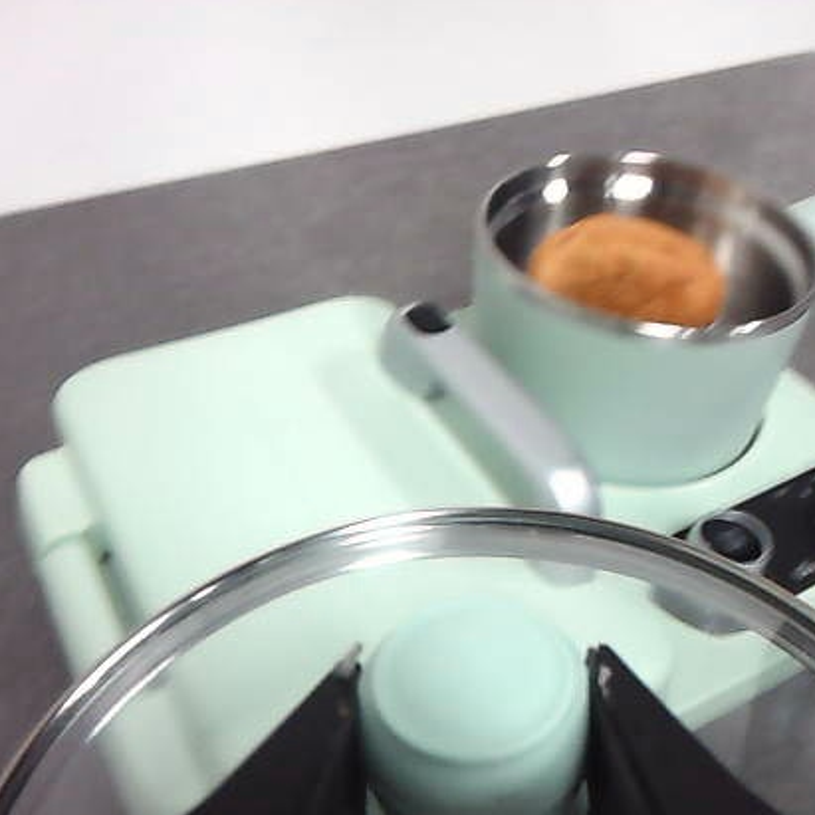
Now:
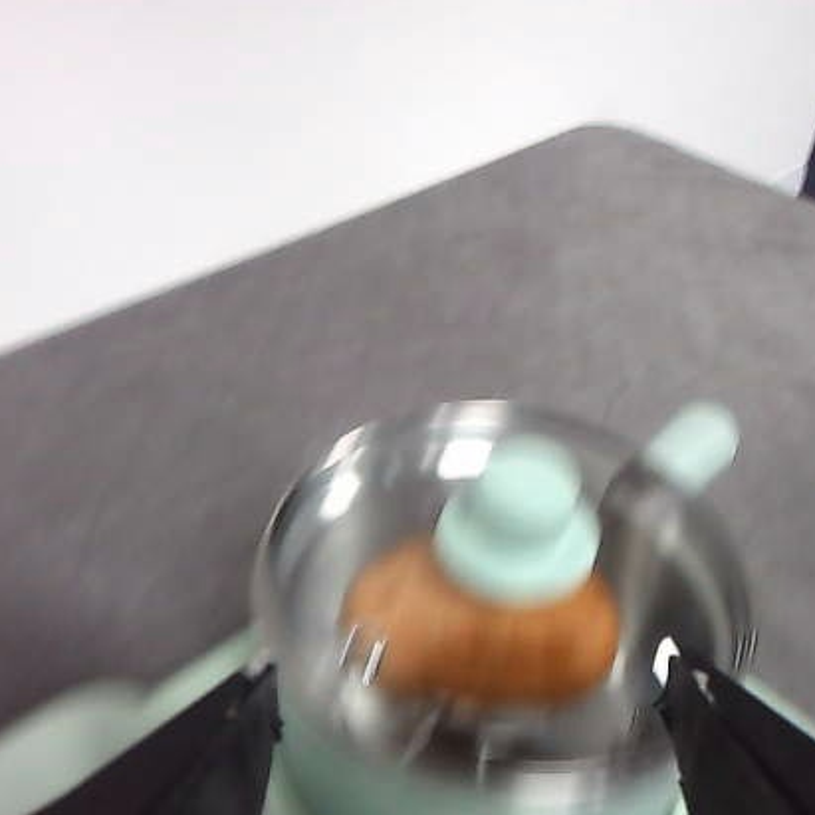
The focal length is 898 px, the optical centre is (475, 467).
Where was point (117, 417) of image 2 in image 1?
[381, 204]
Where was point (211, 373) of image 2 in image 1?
[453, 186]
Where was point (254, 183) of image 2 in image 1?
[509, 51]
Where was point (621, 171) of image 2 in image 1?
out of view
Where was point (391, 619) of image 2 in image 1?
[567, 249]
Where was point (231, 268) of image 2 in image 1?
[478, 121]
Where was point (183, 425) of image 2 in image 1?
[428, 215]
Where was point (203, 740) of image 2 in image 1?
on the gripper
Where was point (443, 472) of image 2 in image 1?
[620, 194]
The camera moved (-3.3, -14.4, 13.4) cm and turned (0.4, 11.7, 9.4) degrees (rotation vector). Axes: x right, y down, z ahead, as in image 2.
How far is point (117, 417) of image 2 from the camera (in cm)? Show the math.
In image 1: (381, 204)
Lens distortion: small
Corrected for the turn = (381, 204) rotated by (-0.4, -11.7, -9.4) degrees = (146, 233)
Shift in y = 233 - 417 = -184 px
Pixels from centre = 233 - 467 = -234 px
Depth = (focal length · move down - pixels from centre · move ahead) / shift = (898 · (-14.4) - (-234) · 13.4) / (-184) = (-12931.2 - (-3135.6)) / (-184) = -9795.6 / (-184) = 53.2 cm
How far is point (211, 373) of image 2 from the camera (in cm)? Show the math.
In image 1: (453, 186)
Lens distortion: small
Corrected for the turn = (453, 186) rotated by (-0.4, -11.7, -9.4) degrees = (220, 207)
Shift in y = 207 - 373 = -166 px
Pixels from centre = 207 - 467 = -260 px
Depth = (focal length · move down - pixels from centre · move ahead) / shift = (898 · (-14.4) - (-260) · 13.4) / (-166) = (-12931.2 - (-3484)) / (-166) = -9447.2 / (-166) = 56.9 cm
